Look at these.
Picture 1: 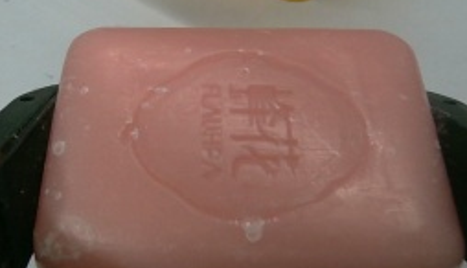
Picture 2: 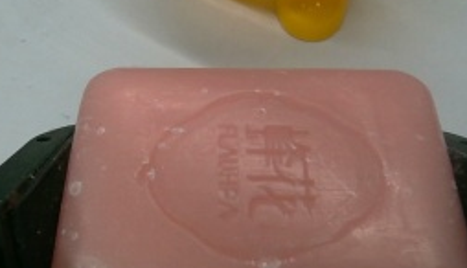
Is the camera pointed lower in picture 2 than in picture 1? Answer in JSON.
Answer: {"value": "no"}
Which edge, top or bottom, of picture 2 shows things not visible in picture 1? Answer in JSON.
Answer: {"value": "top"}
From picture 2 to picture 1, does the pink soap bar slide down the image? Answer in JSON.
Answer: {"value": "no"}
